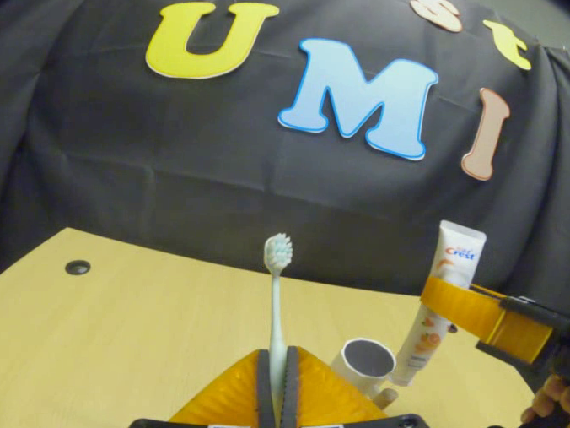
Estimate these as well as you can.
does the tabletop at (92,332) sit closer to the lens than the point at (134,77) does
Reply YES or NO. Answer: YES.
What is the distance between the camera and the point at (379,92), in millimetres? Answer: Roughly 641 millimetres.
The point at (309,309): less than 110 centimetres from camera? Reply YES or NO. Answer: YES.
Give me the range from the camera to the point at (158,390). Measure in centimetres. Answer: The depth is 27.0 centimetres.
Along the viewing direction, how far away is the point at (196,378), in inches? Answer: I'd say 12.4 inches.
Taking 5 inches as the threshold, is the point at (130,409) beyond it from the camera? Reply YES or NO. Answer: YES.
